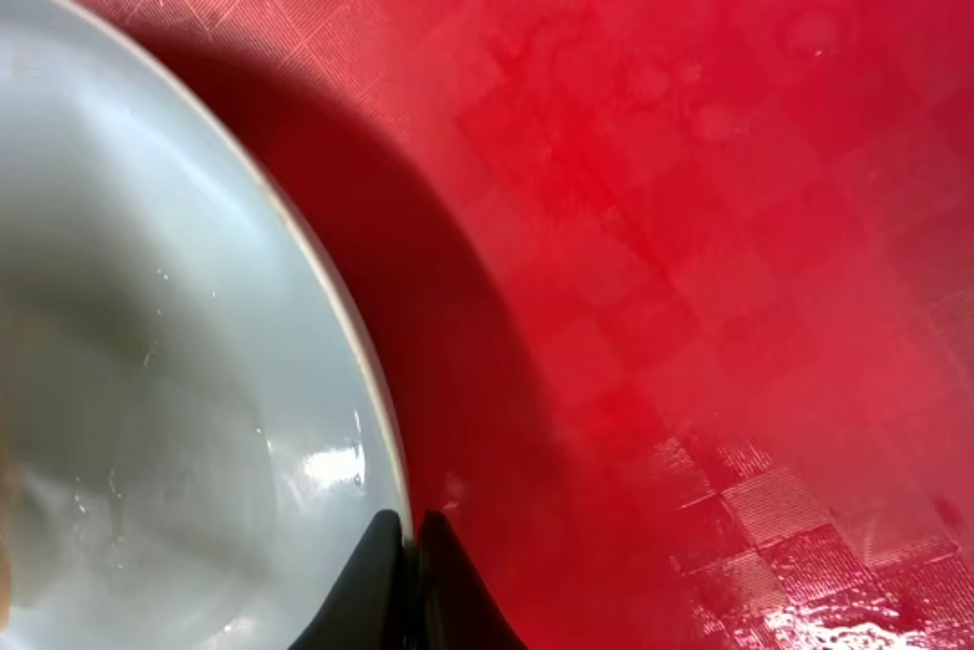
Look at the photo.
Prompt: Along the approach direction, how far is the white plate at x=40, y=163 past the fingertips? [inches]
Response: 1.5 in or so.

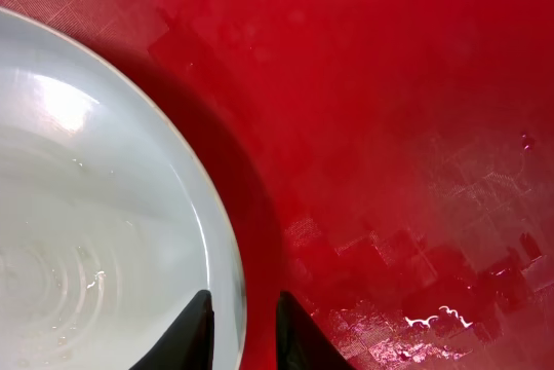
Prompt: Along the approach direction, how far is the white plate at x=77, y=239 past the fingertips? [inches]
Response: 1.2 in or so.

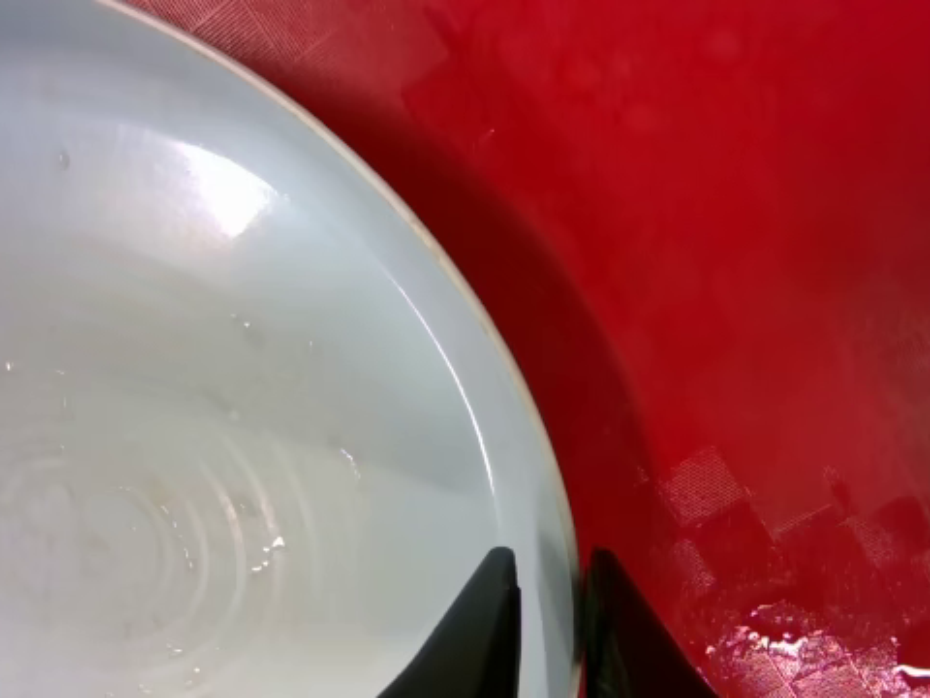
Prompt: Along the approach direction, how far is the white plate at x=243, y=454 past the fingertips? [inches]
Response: 0.8 in or so.

